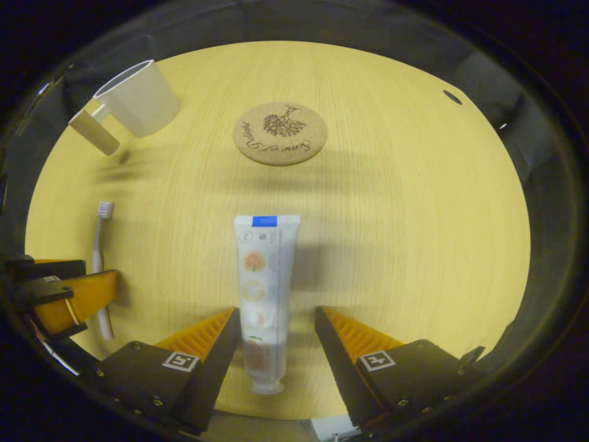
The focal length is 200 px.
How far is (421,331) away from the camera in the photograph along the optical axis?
0.134 metres

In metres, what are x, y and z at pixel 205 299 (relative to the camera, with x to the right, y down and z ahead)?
(-0.071, 0.072, 0.136)

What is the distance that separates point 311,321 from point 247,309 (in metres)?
0.056

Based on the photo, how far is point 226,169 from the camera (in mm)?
164

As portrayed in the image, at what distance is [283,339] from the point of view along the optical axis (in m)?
0.113

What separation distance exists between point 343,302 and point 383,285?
0.038 metres

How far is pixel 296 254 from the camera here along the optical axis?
0.489 ft

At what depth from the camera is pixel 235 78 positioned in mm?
206

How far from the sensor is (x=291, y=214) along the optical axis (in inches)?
6.15

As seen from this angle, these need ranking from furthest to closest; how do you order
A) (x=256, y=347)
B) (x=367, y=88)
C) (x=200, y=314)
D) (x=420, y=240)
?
(x=367, y=88) → (x=420, y=240) → (x=200, y=314) → (x=256, y=347)

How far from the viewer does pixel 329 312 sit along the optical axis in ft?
0.420

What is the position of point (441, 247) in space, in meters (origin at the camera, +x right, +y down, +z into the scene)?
(0.148, 0.028, 0.156)

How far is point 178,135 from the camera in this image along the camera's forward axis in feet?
0.569

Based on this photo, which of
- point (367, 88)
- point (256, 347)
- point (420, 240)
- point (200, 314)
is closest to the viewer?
point (256, 347)

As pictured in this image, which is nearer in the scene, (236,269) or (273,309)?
(273,309)

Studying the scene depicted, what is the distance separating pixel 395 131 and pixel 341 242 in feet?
0.545

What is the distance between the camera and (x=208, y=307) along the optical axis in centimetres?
13.4

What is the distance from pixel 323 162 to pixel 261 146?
5.8 cm

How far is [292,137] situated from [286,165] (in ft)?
0.110

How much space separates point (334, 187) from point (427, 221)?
10.2 cm

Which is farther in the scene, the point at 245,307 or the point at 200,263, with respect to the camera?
the point at 200,263

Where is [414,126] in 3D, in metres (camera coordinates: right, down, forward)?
(0.161, -0.142, 0.197)

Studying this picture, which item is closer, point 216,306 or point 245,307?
point 245,307
